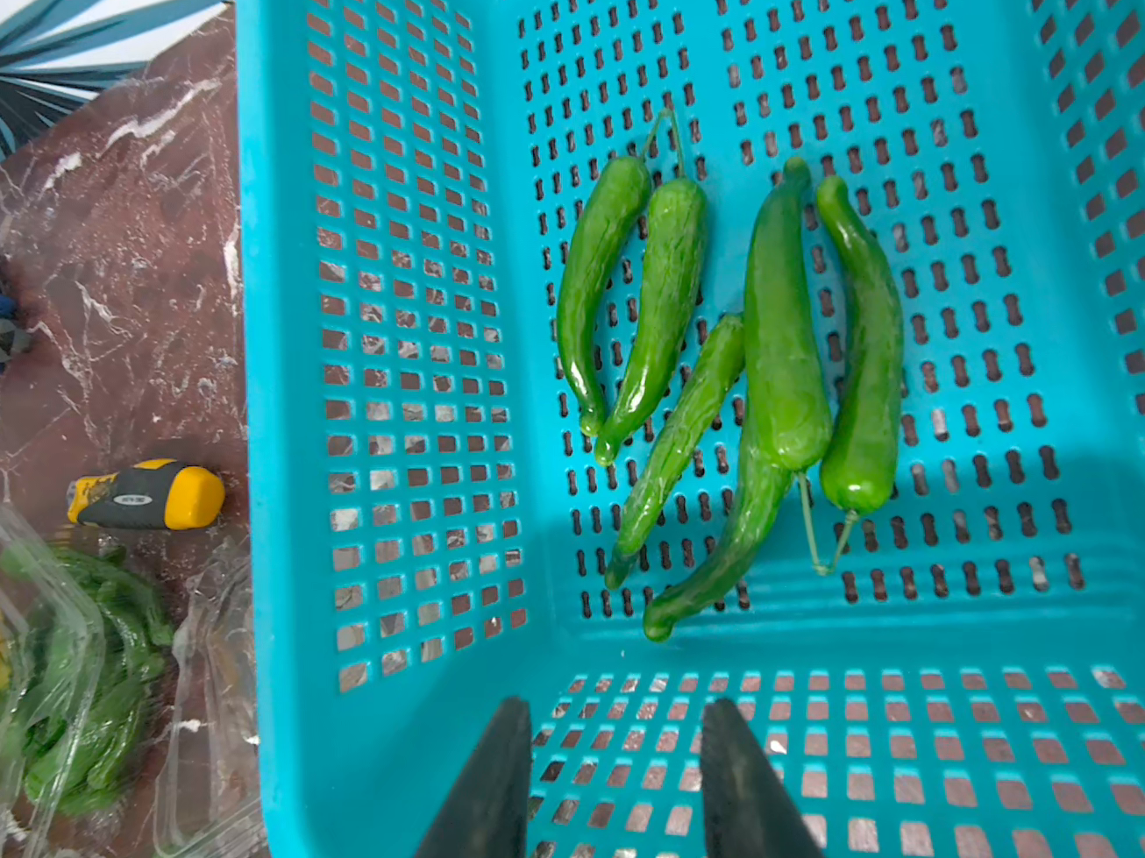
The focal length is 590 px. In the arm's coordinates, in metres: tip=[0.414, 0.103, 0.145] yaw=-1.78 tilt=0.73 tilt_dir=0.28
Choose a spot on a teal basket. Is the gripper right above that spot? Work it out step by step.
Teal basket: at (1108, 698)
Spot straight below the gripper: (753, 603)
Gap right in the picture ~ 0.093 m
Gap up in the picture ~ -0.012 m
Picture right, in the arm's axes = (cos(yaw), sin(yaw)) = (cos(-1.78), sin(-1.78)) = (-0.208, -0.978)
Picture up, in the arm's axes = (-sin(yaw), cos(yaw)) = (0.978, -0.208)
Move = gap right * picture right + gap up * picture up = 0.093 * (-0.208, -0.978) + (-0.012) * (0.978, -0.208) = (-0.031, -0.088) m
New position = tip + move = (0.414, 0.103) + (-0.031, -0.088) = (0.383, 0.015) m
Length of the move = sqrt((-0.031)**2 + (-0.088)**2) = 0.093 m
Lined up (within 0.02 m)? 0.093 >= 0.02, so no
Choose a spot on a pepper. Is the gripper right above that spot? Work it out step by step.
Pepper: at (716, 372)
Spot straight below the gripper: (753, 603)
Gap right in the picture ~ -0.005 m
Gap up in the picture ~ 0.073 m
Picture right, in the arm's axes = (cos(yaw), sin(yaw)) = (cos(-1.78), sin(-1.78)) = (-0.208, -0.978)
Picture up, in the arm's axes = (-sin(yaw), cos(yaw)) = (0.978, -0.208)
Move = gap right * picture right + gap up * picture up = -0.005 * (-0.208, -0.978) + 0.073 * (0.978, -0.208) = (0.072, -0.010) m
New position = tip + move = (0.414, 0.103) + (0.072, -0.010) = (0.486, 0.093) m
Length of the move = sqrt(0.072**2 + (-0.010)**2) = 0.073 m
Lined up (within 0.02 m)? 0.073 >= 0.02, so no
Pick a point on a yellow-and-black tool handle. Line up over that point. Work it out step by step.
Yellow-and-black tool handle: at (167, 493)
Spot straight below the gripper: (753, 603)
Gap right in the picture ~ -0.306 m
Gap up in the picture ~ 0.033 m
Picture right, in the arm's axes = (cos(yaw), sin(yaw)) = (cos(-1.78), sin(-1.78)) = (-0.208, -0.978)
Picture up, in the arm's axes = (-sin(yaw), cos(yaw)) = (0.978, -0.208)
Move = gap right * picture right + gap up * picture up = -0.306 * (-0.208, -0.978) + 0.033 * (0.978, -0.208) = (0.096, 0.292) m
New position = tip + move = (0.414, 0.103) + (0.096, 0.292) = (0.510, 0.395) m
Length of the move = sqrt(0.096**2 + 0.292**2) = 0.307 m
Lined up before the move (within 0.02 m)? 0.307 >= 0.02, so no
